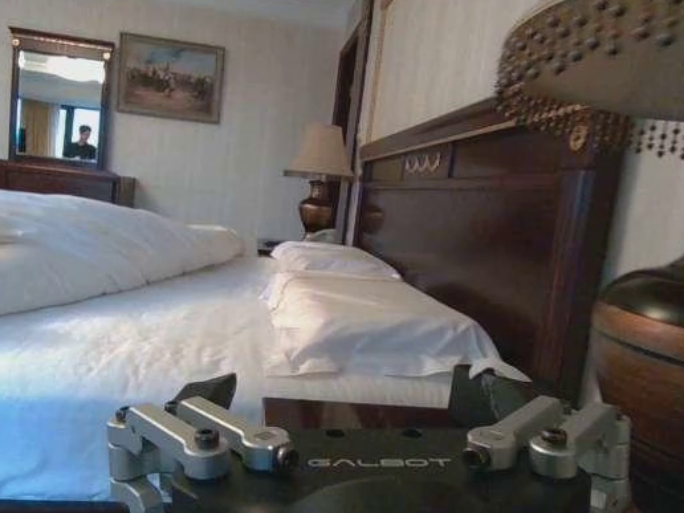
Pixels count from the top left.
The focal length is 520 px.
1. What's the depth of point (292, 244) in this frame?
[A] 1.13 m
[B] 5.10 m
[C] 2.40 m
C
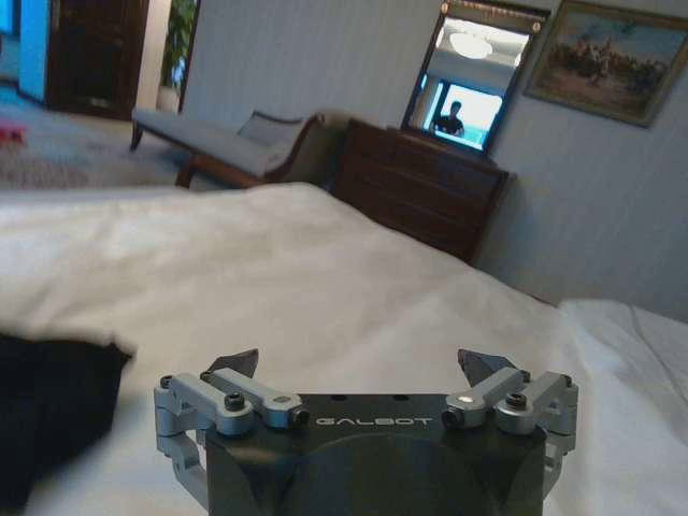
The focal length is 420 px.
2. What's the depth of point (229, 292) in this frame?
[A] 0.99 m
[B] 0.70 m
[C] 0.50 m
B
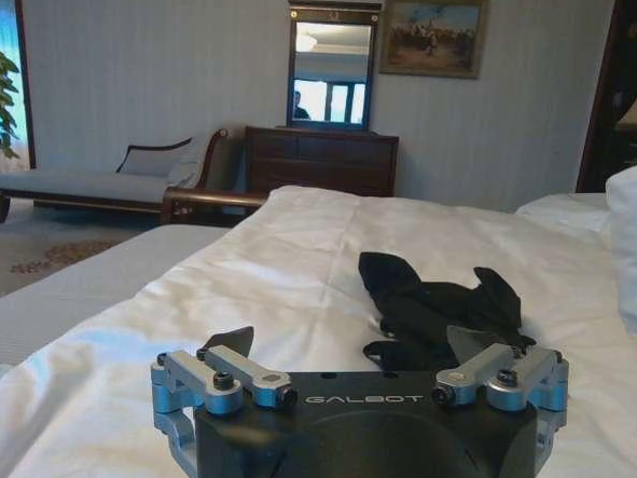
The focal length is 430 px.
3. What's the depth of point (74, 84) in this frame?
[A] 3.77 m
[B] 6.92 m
A
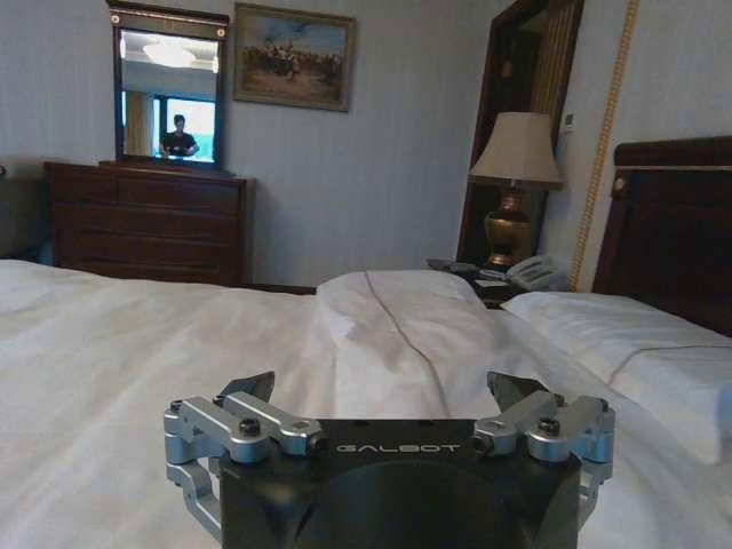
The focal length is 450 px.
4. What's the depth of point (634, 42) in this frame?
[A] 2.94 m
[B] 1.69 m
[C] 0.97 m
B
